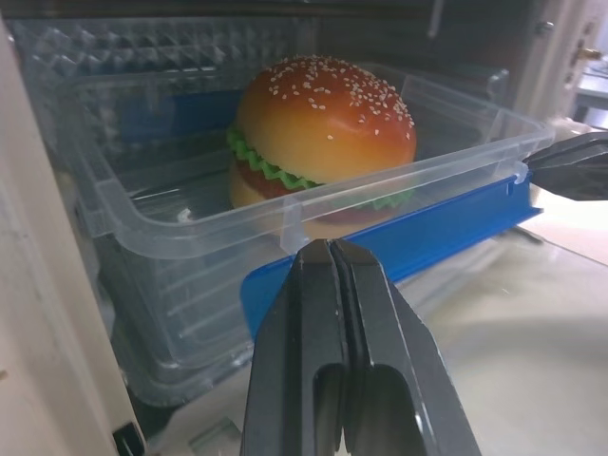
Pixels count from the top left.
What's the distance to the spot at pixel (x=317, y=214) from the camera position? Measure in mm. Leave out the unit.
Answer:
130
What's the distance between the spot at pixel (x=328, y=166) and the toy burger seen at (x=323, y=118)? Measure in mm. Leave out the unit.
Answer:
23
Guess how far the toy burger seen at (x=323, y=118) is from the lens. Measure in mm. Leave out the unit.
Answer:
179
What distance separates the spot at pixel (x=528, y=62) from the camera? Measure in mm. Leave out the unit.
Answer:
216
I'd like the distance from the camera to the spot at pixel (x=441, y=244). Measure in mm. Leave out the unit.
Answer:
159
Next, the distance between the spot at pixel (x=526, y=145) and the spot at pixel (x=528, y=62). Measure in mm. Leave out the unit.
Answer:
59
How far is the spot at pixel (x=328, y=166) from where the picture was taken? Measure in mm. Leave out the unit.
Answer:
183
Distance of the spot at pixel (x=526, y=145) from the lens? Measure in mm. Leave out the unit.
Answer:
196
